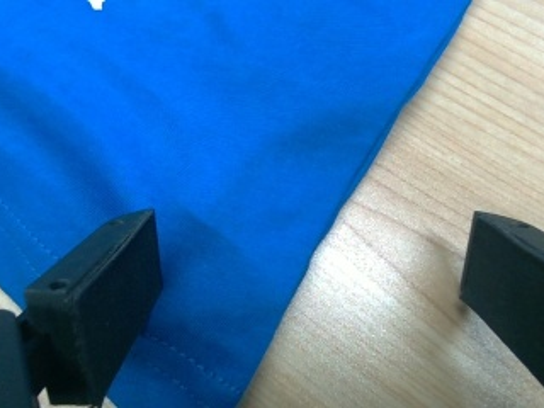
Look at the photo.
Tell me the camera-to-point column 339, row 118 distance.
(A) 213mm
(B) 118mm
(B) 118mm
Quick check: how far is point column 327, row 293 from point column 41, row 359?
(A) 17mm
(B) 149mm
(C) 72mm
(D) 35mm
(C) 72mm
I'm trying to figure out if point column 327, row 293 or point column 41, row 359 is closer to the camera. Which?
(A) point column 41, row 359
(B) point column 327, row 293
(A) point column 41, row 359
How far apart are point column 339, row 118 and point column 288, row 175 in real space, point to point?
25mm
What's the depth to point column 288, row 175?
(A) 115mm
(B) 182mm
(A) 115mm
